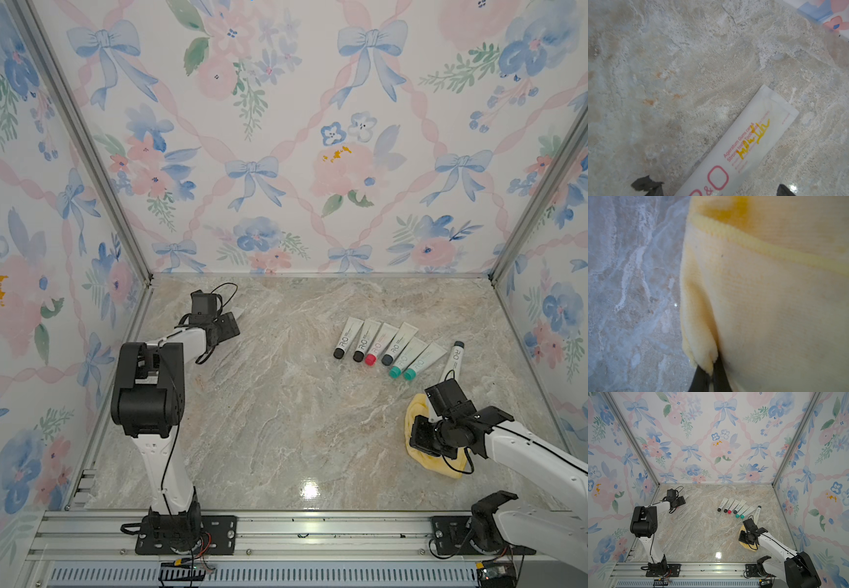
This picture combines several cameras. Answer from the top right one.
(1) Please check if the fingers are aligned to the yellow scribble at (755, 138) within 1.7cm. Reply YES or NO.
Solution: NO.
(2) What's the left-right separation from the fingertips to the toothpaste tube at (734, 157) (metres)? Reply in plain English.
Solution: The left-right offset of the toothpaste tube at (734, 157) with respect to the end effector is 0.013m to the right.
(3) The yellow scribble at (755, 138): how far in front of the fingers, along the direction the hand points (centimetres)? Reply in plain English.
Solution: The fingertips would draw level with the yellow scribble at (755, 138) after a forward move of 5.2cm.
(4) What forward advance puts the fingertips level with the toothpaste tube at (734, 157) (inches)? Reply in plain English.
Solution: The remaining forward travel before the fingers are even with the toothpaste tube at (734, 157) is 1.3in.
